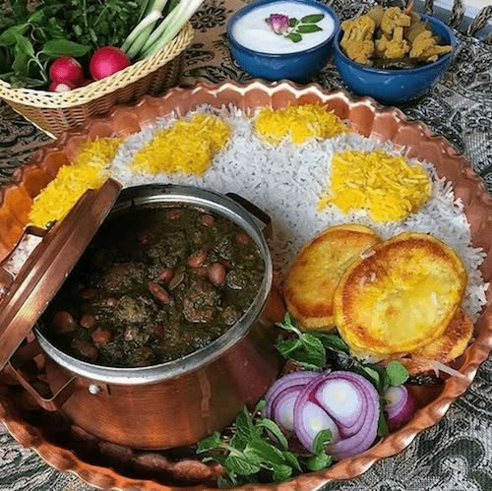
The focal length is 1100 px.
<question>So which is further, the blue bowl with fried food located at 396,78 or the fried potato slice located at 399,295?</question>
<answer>blue bowl with fried food</answer>
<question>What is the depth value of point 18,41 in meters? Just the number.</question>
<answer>0.826</answer>
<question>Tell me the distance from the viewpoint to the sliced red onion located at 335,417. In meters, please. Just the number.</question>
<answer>0.629</answer>
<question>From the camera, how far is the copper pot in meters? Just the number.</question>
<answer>0.603</answer>
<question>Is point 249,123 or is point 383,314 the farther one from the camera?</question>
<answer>point 249,123</answer>
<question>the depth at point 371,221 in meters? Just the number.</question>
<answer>0.731</answer>
